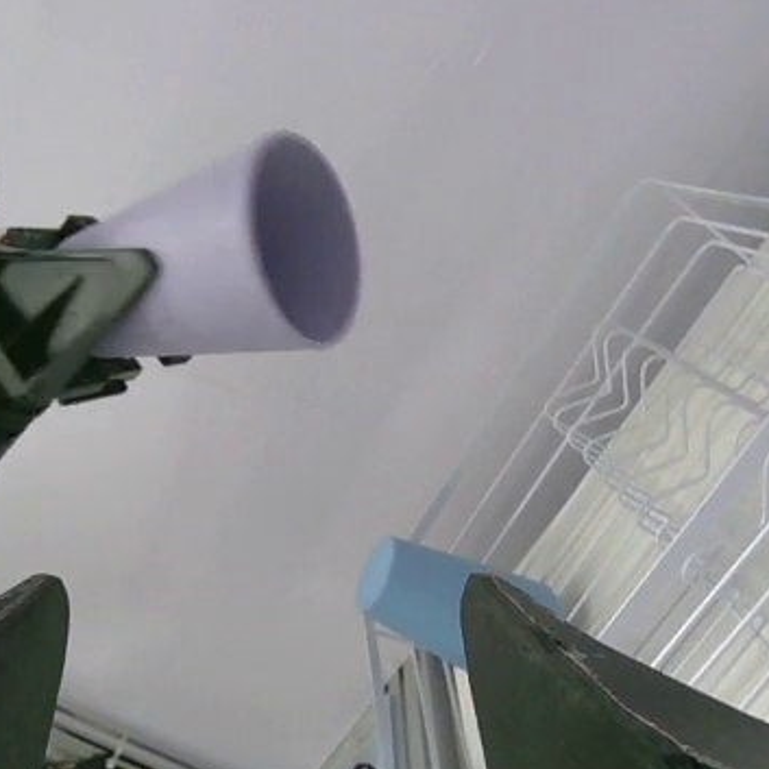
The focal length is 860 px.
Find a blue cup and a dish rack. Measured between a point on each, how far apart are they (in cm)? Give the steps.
Blue cup: at (412, 584), depth ≈ 60.0 cm
Dish rack: at (737, 489), depth ≈ 36.7 cm
Gap across the image ≈ 12.8 cm
Depth gap = 60.0 - 36.7 = 23.3 cm
Total distance = √(gap across the image² + depth gap²) = √(12.8² + 23.3²) = 26.6 cm
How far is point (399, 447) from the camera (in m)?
0.802
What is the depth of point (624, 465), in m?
0.679
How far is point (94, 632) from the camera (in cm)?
92.2
